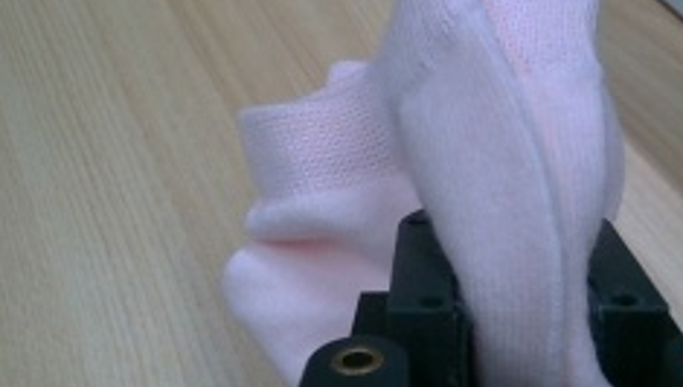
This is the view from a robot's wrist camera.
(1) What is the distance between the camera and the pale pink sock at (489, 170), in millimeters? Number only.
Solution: 78
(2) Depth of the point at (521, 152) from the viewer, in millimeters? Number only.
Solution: 75
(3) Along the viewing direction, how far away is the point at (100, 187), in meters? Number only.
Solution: 0.196
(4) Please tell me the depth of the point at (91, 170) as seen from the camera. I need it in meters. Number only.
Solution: 0.200
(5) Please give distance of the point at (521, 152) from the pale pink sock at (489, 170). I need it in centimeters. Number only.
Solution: 0.5
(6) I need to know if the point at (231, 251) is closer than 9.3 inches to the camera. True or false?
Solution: True.
